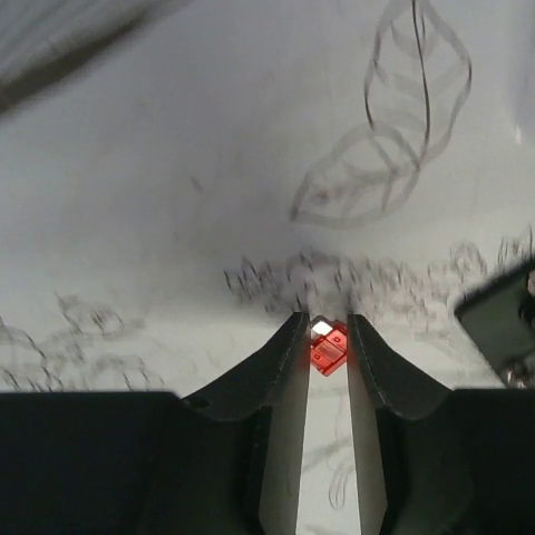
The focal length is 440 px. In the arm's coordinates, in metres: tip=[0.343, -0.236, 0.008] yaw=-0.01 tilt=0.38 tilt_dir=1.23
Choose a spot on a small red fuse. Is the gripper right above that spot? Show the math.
Small red fuse: pixel (328, 348)
Spot straight below the gripper: (311, 317)
Gap right in the image ≈ 0.005 m
Gap up in the image ≈ -0.014 m
Image right, in the arm's axes = (cos(yaw), sin(yaw)) = (cos(-0.01), sin(-0.01)) = (1.000, -0.010)
Image up, in the arm's axes = (-sin(yaw), cos(yaw)) = (0.010, 1.000)
Move = gap right · image right + gap up · image up = 0.005 · (1.000, -0.010) + (-0.014) · (0.010, 1.000) = (0.005, -0.014) m
Goal = tip + move = (0.343, -0.236) + (0.005, -0.014) = (0.348, -0.250) m
Length of the move = √(0.005² + (-0.014)²) = 0.015 m
Lined up (within 0.02 m)? 0.015 < 0.02, so yes
